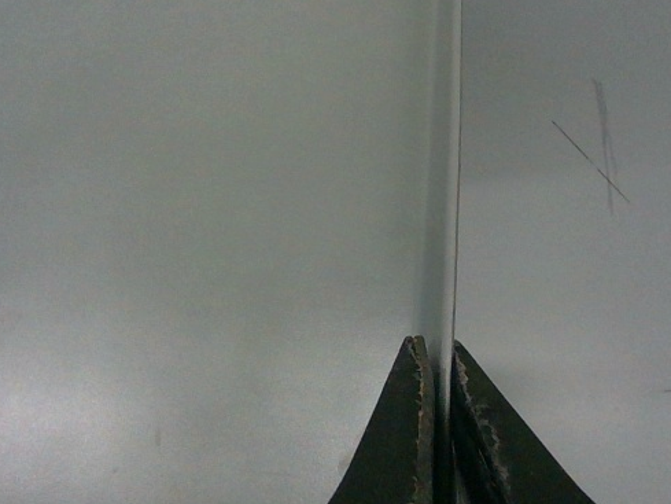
**Which is nearer in depth, the spot at pixel (512, 500) or the spot at pixel (93, 367)?**
The spot at pixel (512, 500).

**Roughly how much farther back than the spot at pixel (144, 359) is the spot at pixel (107, 210)? No need to be exact.**
Roughly 23 mm.

**What's the distance to the spot at pixel (120, 315) from the camera position? No need to be exact.**
Roughly 134 mm.

**The spot at pixel (277, 84) closer than 200 mm to the lens?**
Yes.

**From the camera, how far is the spot at pixel (6, 357)? No need to be exact.**
Roughly 140 mm.

